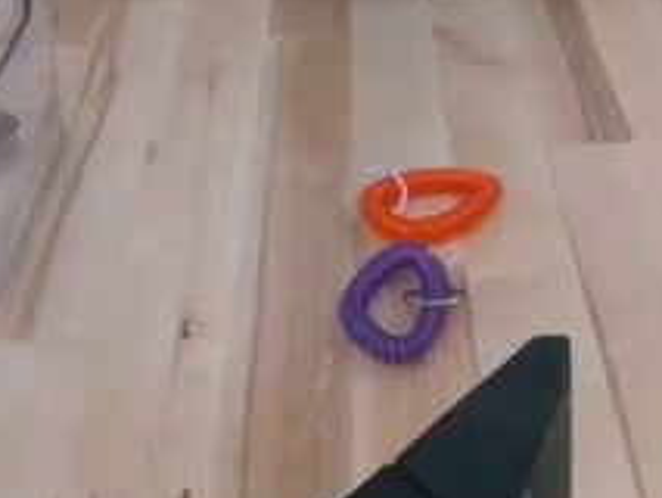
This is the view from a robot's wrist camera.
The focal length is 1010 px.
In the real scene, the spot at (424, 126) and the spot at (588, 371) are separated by 17.3 centimeters, point to point.
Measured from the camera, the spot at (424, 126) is 48.6 centimeters away.
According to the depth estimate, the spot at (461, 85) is 51.2 centimeters from the camera.
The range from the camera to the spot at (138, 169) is 47.4 centimeters.
